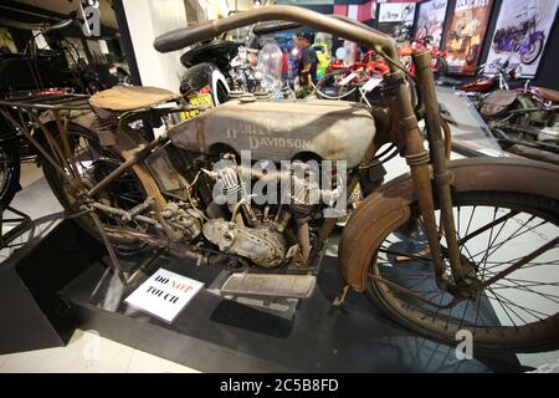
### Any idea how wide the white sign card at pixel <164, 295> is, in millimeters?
Around 191 millimeters

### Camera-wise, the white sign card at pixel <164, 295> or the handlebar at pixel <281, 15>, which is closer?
The handlebar

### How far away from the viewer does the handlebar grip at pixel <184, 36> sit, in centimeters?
Around 72.0 centimeters

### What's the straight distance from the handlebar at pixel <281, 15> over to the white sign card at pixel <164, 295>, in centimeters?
Around 94.6 centimeters

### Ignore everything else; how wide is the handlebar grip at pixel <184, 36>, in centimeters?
Around 3.9 centimeters

